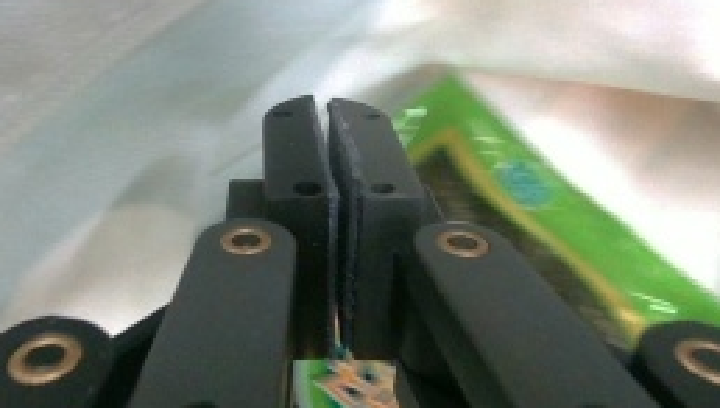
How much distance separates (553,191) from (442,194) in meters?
0.031

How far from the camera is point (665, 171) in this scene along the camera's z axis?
20.3 cm

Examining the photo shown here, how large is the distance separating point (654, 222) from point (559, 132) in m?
0.039

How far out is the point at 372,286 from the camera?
87 millimetres

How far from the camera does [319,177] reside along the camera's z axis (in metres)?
0.089

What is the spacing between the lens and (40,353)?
0.060 meters

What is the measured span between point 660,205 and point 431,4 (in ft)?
0.317

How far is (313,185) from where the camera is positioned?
0.289 feet

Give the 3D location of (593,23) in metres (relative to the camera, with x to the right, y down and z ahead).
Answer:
(0.060, -0.047, 0.164)

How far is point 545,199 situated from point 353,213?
100 mm

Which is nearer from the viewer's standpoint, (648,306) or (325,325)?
(325,325)

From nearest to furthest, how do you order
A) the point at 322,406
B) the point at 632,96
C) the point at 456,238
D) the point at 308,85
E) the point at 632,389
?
the point at 632,389 → the point at 456,238 → the point at 322,406 → the point at 308,85 → the point at 632,96

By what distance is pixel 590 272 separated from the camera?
0.170m

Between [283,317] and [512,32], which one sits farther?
[512,32]

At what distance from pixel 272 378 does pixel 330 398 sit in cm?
10.0

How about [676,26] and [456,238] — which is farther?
[676,26]

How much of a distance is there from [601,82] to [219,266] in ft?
0.482

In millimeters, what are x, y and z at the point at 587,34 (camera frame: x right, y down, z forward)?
(60, -45, 167)

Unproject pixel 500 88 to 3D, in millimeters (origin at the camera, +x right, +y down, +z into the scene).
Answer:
(43, -37, 195)

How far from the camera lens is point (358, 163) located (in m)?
0.091

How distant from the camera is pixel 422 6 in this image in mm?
166

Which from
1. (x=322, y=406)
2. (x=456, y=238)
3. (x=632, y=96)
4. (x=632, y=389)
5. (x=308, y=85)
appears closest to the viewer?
(x=632, y=389)

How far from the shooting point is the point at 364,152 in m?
0.095
